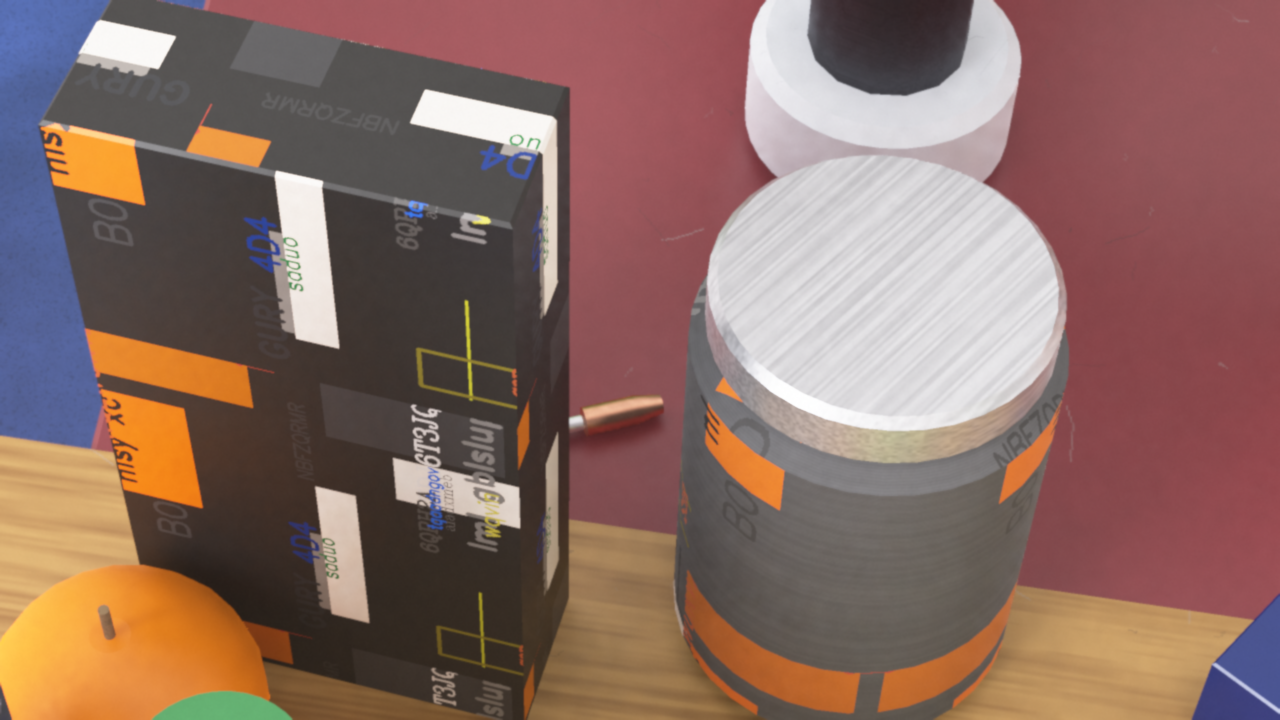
Going straight from the jar at <864, 438> to pixel <334, 329> covers eleven centimetres.
The estimated depth of the box at <331, 339> from the camera is fifty-one centimetres.
Looking through the camera, pixel <1073, 400> is about sixty-eight centimetres away.
Between the jar at <864, 438> and pixel <694, 36>, the object deeper in the scene is pixel <694, 36>.
The plug at <616, 414> appears at a camera distance of sixty-six centimetres.
The nearer to the camera, of pixel <651, 517> and pixel <109, 601>, is pixel <109, 601>.
The z-distance from the camera to pixel <330, 530> is fifty-seven centimetres.
Pixel <334, 329> sits fifty-one centimetres from the camera.
